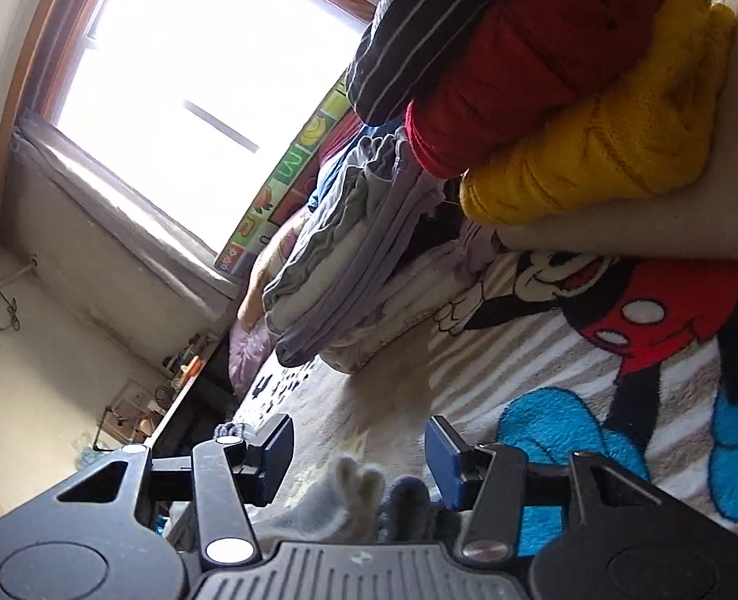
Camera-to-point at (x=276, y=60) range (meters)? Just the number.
1.58

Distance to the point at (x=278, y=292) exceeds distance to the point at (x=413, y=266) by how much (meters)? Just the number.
0.10

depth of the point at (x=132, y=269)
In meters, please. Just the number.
1.99

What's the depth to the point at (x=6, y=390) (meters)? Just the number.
1.65

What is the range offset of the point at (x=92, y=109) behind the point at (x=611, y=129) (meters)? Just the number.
1.57

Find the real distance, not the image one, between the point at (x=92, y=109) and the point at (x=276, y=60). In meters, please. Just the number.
1.01

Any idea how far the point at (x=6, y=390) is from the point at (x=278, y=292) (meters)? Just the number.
2.16

